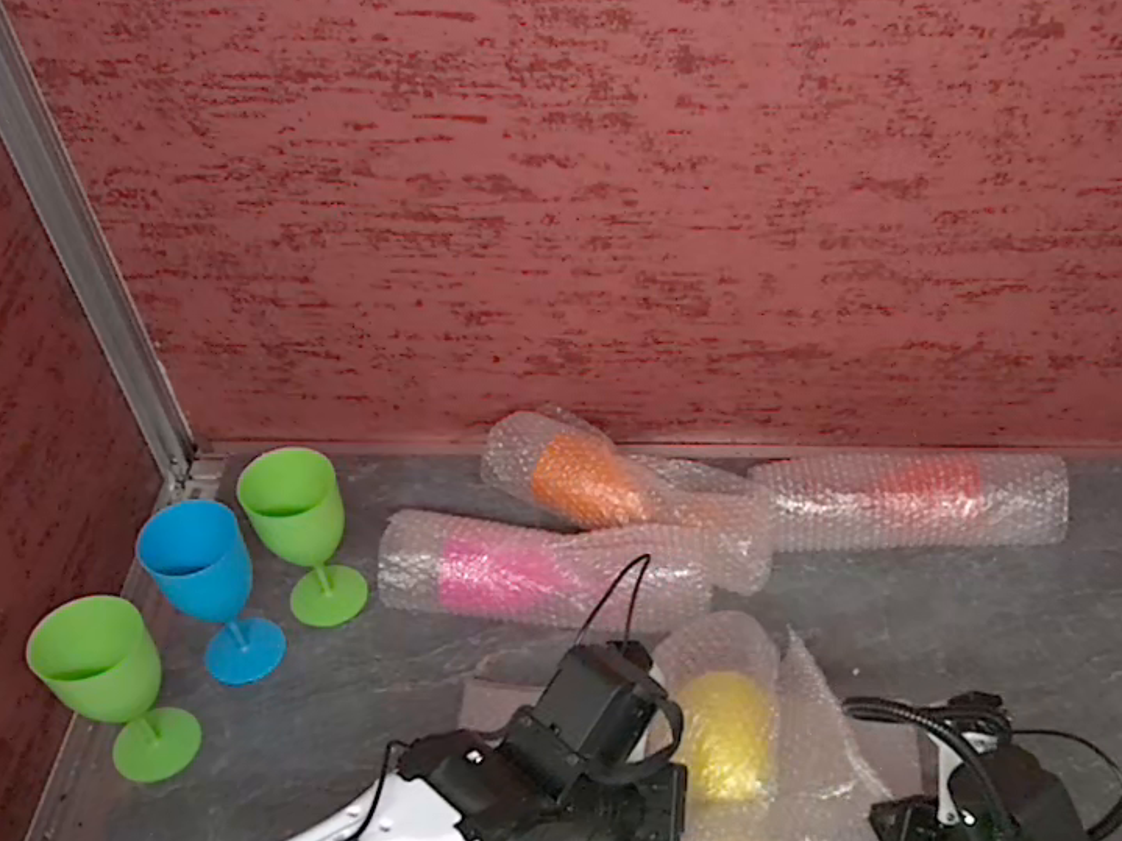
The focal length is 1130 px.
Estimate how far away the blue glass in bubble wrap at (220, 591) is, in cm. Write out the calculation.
Physical size: about 19.4 cm
Endpoints: (173, 498), (266, 684)
Size in pixels = sqrt((266 - 173)^2 + (684 - 498)^2) = 208 px
Depth = focal length * physical size / size in pixels = 1130 * 19.4 / 208 = 105.4 cm
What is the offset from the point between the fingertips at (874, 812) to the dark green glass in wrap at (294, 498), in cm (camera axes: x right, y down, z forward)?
-50.0, -25.1, 15.2
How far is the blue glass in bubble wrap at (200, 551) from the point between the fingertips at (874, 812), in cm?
60.7
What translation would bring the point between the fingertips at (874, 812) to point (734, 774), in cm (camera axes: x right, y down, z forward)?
-11.1, -3.5, -3.1
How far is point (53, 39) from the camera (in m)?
0.916
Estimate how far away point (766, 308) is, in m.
1.108
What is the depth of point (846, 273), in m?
1.079
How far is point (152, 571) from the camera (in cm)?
92.9
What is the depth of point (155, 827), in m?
0.969
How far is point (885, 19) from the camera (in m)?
0.889
